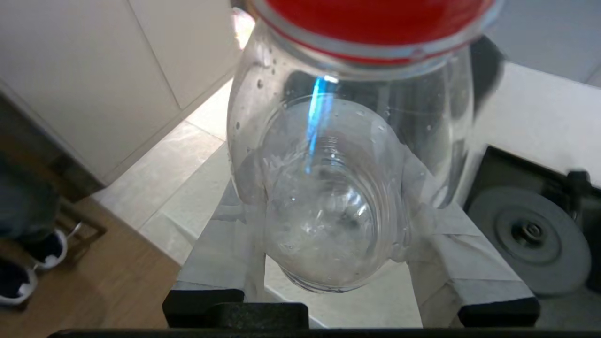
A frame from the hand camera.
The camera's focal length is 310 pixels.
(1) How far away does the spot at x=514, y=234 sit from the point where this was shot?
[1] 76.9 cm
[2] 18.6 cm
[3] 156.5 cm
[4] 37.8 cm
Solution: [4] 37.8 cm
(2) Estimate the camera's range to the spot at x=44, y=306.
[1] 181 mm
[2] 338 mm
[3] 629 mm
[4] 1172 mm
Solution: [4] 1172 mm
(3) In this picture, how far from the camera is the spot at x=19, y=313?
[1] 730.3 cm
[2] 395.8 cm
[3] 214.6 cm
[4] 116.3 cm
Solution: [4] 116.3 cm
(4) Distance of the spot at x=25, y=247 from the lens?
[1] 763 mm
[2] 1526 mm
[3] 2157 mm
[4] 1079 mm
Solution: [4] 1079 mm
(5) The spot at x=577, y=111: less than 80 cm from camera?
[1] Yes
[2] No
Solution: [1] Yes
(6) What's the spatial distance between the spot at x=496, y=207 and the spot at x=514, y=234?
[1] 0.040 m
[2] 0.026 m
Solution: [1] 0.040 m
